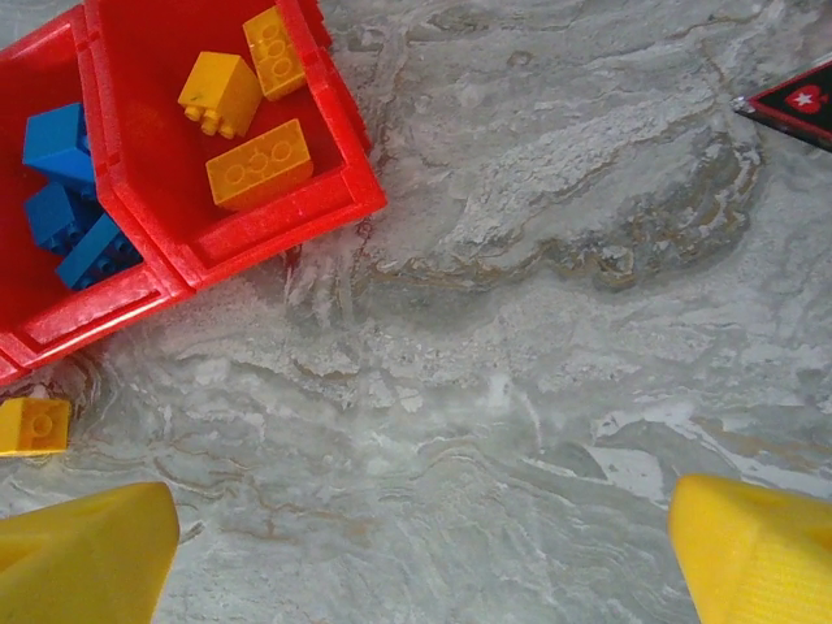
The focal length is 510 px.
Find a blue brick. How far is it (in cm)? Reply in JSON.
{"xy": [61, 217], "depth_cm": 31.8}
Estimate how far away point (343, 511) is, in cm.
26.2
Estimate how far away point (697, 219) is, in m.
0.249
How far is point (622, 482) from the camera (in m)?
0.230
